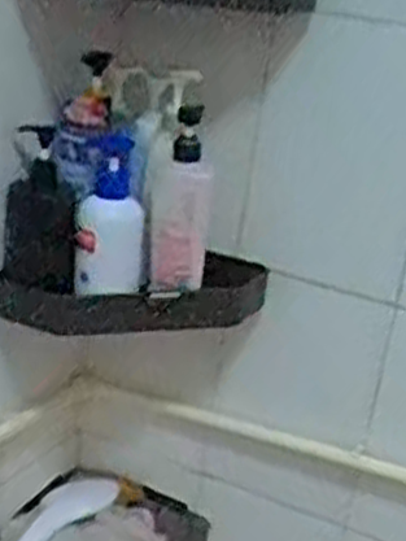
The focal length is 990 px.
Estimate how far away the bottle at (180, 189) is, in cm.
104.8
